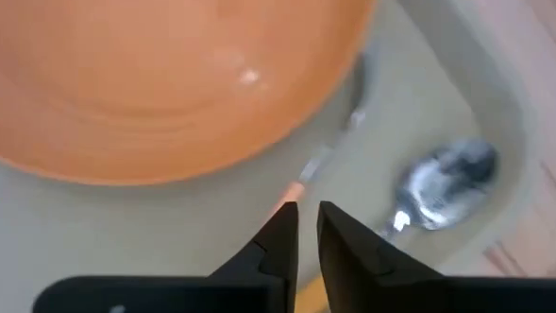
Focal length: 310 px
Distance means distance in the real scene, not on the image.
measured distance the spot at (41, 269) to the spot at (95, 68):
0.110 meters.
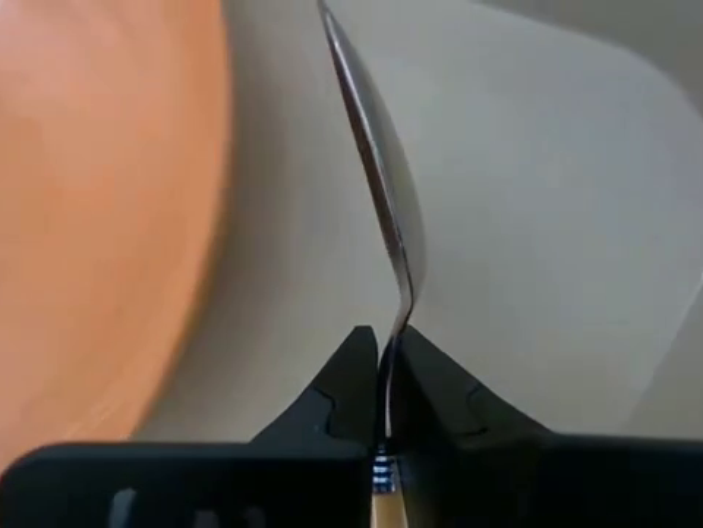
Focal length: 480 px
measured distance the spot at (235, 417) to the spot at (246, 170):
0.072 meters.
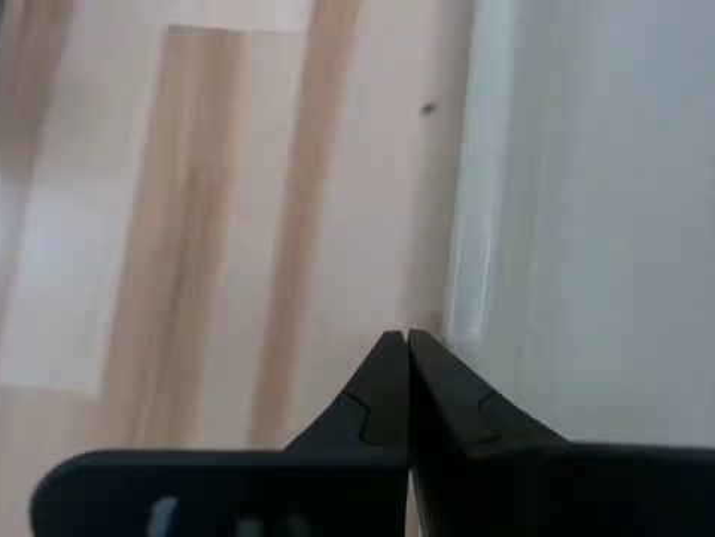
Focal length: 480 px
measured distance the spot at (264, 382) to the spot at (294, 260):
0.031 meters.
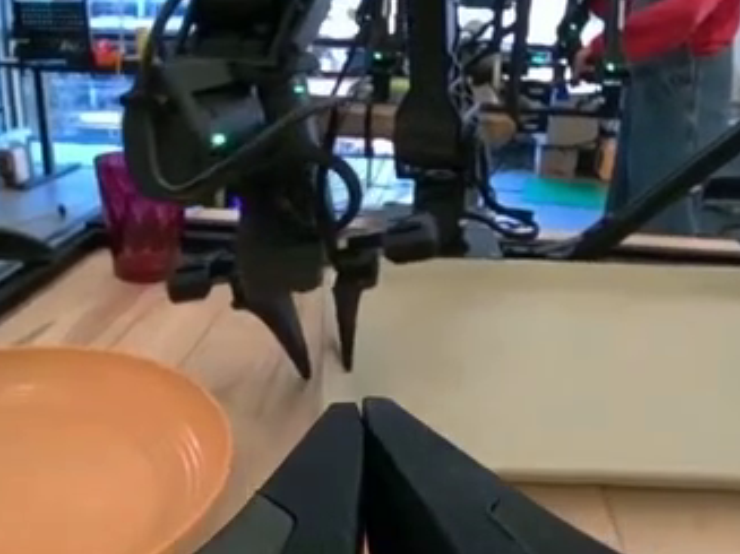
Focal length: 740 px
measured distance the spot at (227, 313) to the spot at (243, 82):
0.258 meters.
